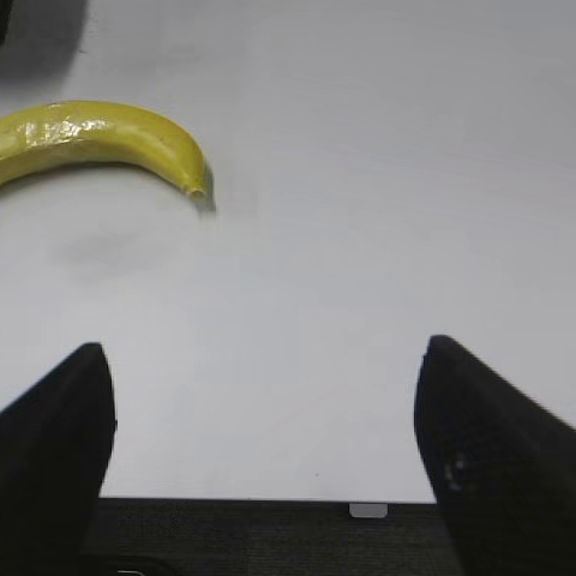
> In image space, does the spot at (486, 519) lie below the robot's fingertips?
yes
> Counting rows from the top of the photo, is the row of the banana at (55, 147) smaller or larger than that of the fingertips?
smaller
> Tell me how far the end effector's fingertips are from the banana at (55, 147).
about 28.5 centimetres
